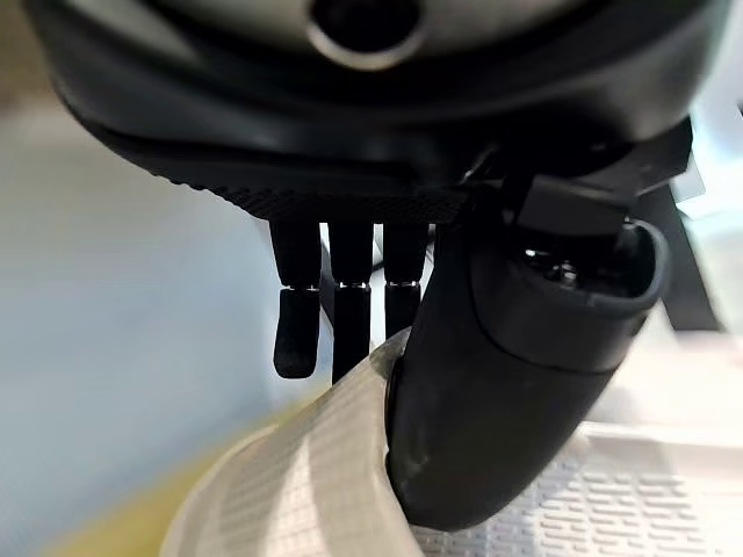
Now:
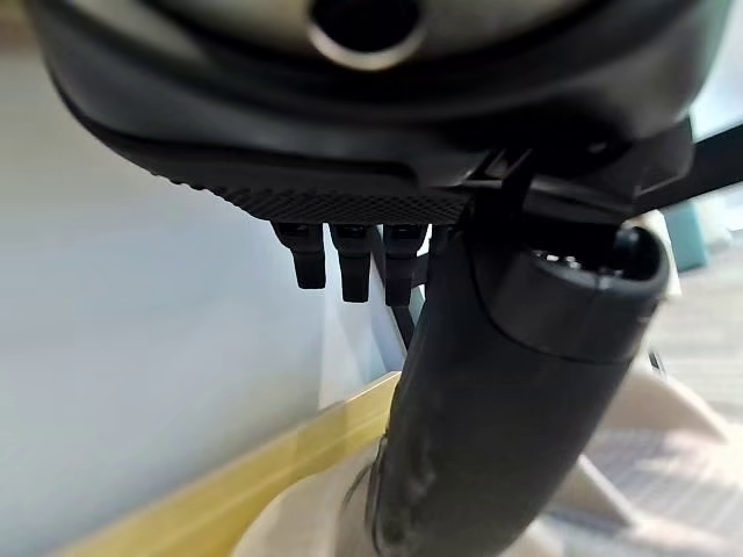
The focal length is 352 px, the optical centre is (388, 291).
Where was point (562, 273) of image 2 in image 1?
on the gripper
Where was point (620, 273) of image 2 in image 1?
on the gripper
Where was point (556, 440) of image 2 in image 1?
on the gripper
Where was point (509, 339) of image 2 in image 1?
on the gripper
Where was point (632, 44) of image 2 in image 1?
on the gripper
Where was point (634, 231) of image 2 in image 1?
on the gripper
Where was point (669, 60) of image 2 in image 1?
on the gripper
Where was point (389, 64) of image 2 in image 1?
on the gripper
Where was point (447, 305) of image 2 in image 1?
on the gripper
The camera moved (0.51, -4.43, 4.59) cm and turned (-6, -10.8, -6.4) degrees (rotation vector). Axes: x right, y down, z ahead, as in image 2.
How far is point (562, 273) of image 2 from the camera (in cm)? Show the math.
Same point in image 1: it moves with the camera, so can't triangulate
Depth by eye ≈ 6.0 cm
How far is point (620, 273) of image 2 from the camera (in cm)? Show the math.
Same point in image 1: it moves with the camera, so can't triangulate
Depth by eye ≈ 6.4 cm
